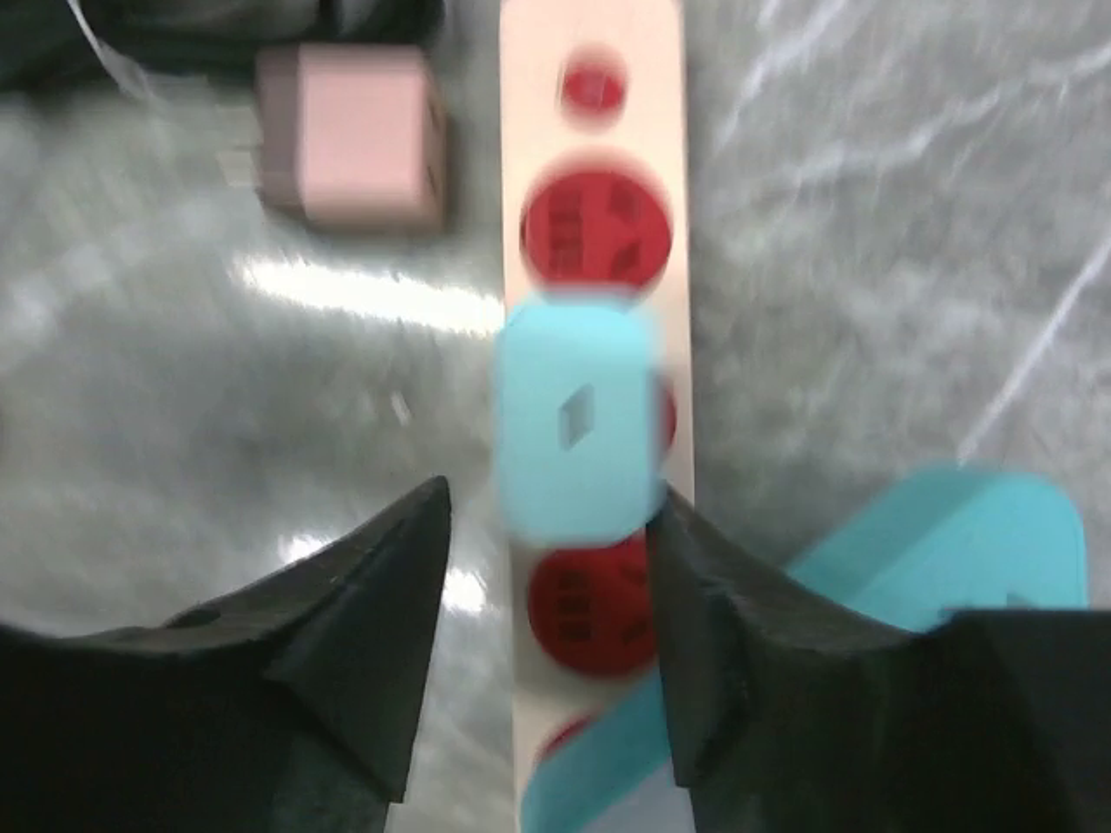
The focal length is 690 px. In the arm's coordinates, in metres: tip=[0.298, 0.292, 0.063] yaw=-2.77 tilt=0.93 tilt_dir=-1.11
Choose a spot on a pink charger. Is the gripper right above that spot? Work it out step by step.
Pink charger: at (353, 155)
Where the gripper would land: (544, 497)
Error right in the image ≈ -0.053 m
Error up in the image ≈ 0.086 m
Image right, in the arm's axes = (cos(yaw), sin(yaw)) = (cos(-2.77), sin(-2.77)) = (-0.932, -0.363)
Image up, in the arm's axes = (-sin(yaw), cos(yaw)) = (0.363, -0.932)
Move = error right * image right + error up * image up = -0.053 * (-0.932, -0.363) + 0.086 * (0.363, -0.932) = (0.081, -0.061) m
Goal = tip + move = (0.298, 0.292) + (0.081, -0.061) = (0.379, 0.231) m
Length of the move = sqrt(0.081^2 + (-0.061)^2) = 0.101 m
Lined up (within 0.02 m)? 0.101 >= 0.02, so no
